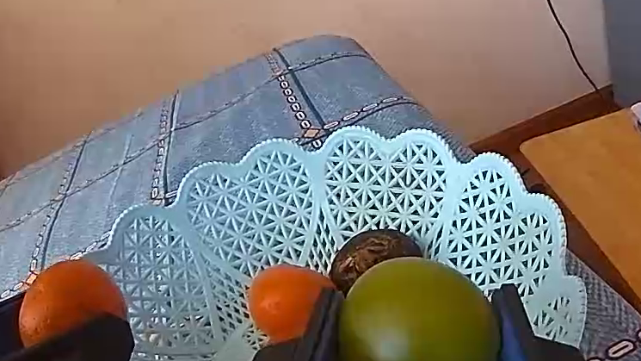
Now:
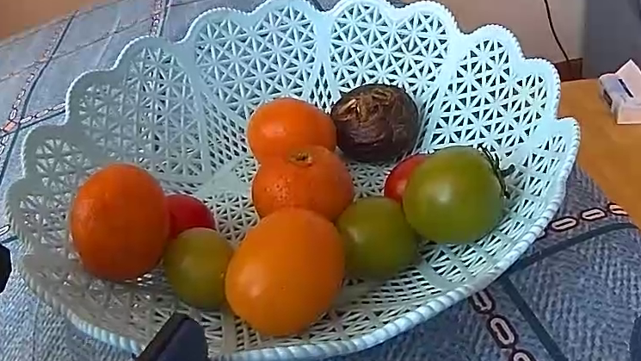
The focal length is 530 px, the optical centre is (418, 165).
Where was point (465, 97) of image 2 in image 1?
[470, 235]
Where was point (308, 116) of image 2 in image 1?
[305, 282]
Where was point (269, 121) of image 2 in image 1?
[267, 292]
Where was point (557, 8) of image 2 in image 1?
[578, 41]
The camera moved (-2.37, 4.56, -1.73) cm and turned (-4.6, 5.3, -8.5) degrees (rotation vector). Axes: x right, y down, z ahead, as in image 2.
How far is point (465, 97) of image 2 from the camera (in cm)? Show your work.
Match in image 1: (470, 235)
Lens distortion: small
Without the rotation = (470, 235) rotated by (4.6, -5.3, 8.5) degrees = (413, 195)
Disparity in y = 195 − 97 = 98 px
Pixels from centre = 195 − 165 = 30 px
Depth = (focal length × move down − pixels from centre × move ahead) ÷ disparity = (530 × 4.56 − 30 × (-1.73)) ÷ 98 = (2416.8 − (-51.9)) ÷ 98 = 2468.7 ÷ 98 = 25.2 cm
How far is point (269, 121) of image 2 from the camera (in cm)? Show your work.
Match in image 1: (267, 292)
Lens distortion: too large to triangulate
Depth ≈ 22.3 cm
